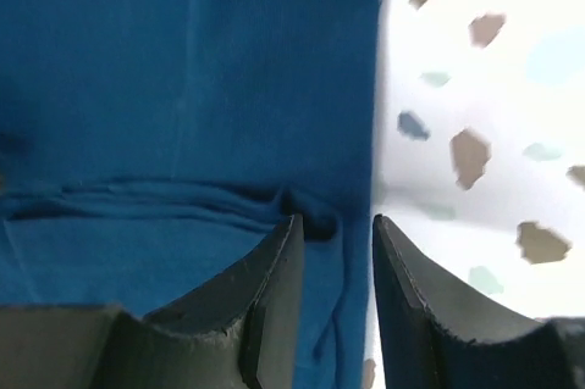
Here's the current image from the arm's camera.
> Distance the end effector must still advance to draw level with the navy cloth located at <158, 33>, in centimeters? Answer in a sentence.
The along-axis distance from the fingertips to the navy cloth located at <158, 33> works out to 4.6 cm.
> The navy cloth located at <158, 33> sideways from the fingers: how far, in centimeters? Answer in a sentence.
The lateral offset of the navy cloth located at <158, 33> from the gripper fingertips is 5.6 cm left.
